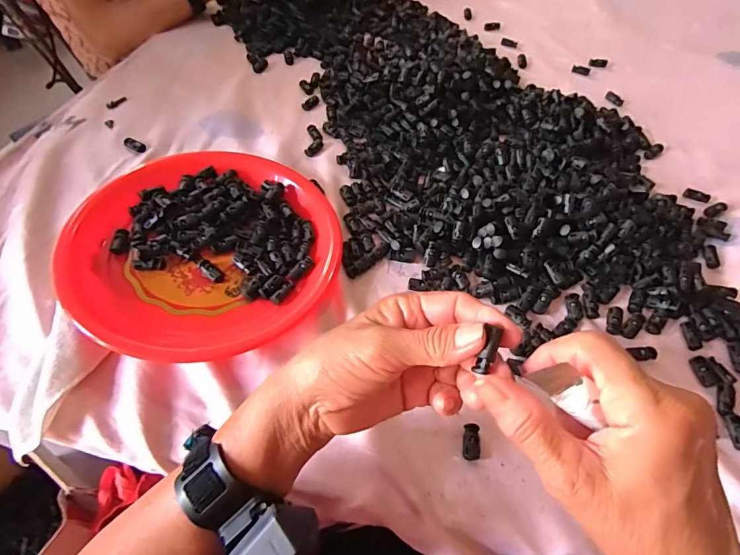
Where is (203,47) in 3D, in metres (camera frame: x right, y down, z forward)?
(-0.257, -0.356, 0.669)

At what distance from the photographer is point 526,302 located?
423 mm

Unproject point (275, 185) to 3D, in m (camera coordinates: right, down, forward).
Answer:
(-0.106, -0.103, 0.486)

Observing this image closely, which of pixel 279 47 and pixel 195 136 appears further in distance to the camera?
pixel 279 47

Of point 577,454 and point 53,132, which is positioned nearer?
point 577,454

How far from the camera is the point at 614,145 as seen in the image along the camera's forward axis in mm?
545

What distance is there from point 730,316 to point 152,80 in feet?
2.472

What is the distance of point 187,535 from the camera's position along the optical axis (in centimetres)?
25.7

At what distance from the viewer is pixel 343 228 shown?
18.34 inches

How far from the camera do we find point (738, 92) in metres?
0.651

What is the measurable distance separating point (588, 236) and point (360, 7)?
555 millimetres

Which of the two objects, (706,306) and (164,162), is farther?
(164,162)

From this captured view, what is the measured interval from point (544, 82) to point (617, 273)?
0.352 metres

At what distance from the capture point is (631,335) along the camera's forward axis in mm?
413

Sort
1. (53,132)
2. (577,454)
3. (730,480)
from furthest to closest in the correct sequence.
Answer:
(53,132)
(730,480)
(577,454)

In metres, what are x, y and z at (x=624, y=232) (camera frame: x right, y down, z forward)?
(0.259, -0.045, 0.441)

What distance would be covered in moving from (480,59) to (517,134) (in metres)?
0.138

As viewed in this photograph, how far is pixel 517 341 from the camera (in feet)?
0.762

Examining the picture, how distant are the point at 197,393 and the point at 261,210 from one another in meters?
0.201

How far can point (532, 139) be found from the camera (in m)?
0.555

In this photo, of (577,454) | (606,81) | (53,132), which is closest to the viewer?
(577,454)

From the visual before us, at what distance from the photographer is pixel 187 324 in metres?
0.401

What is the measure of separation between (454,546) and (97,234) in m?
0.416
